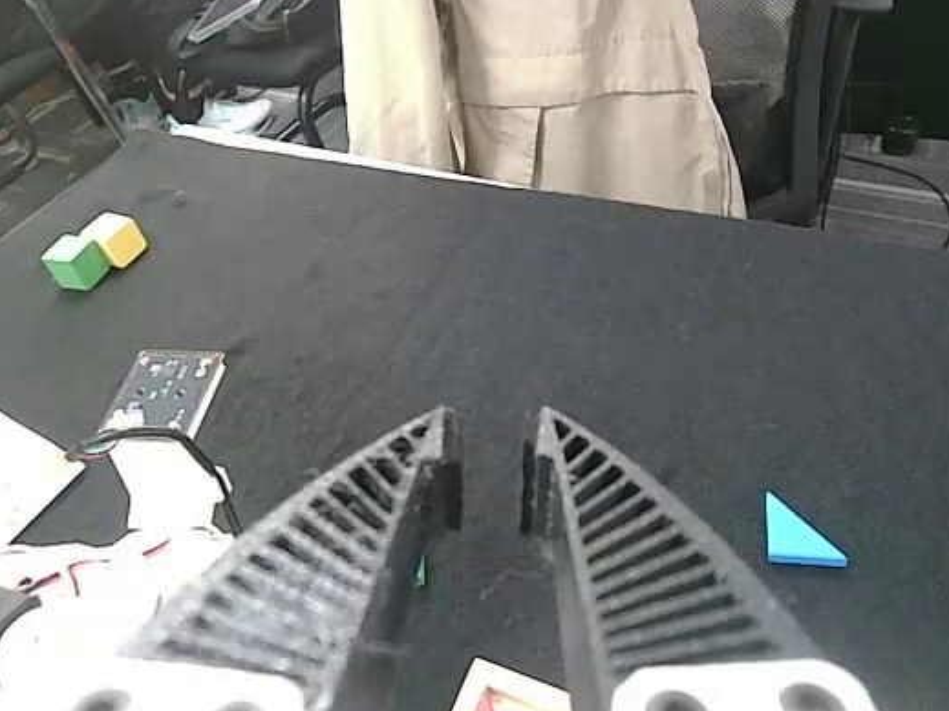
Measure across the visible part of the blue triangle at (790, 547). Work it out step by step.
True size ~ 2.5 cm
Opposite edges: (777, 564), (810, 525)
Apparent size = sqrt((810 - 777)**2 + (564 - 525)**2) = 51 px
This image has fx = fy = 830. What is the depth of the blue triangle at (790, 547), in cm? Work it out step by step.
Depth = focal length * true size / apparent size = 830 * 2.5 / 51 = 40.7 cm
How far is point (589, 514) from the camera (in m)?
0.102
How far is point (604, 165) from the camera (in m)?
0.773
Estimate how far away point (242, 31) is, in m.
1.413
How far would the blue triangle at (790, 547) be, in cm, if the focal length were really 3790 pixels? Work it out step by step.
Depth = focal length * true size / apparent size = 3790 * 2.5 / 51 = 185.8 cm
